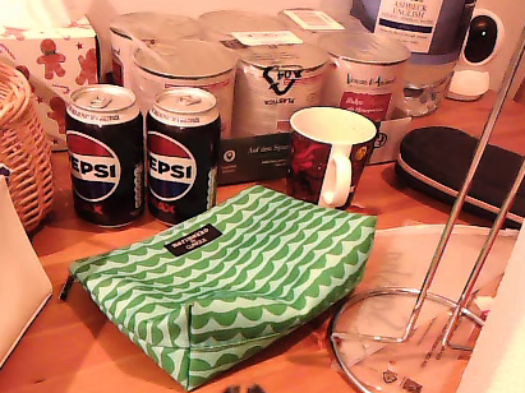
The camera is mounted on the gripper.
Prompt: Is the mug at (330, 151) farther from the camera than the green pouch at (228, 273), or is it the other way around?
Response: mug

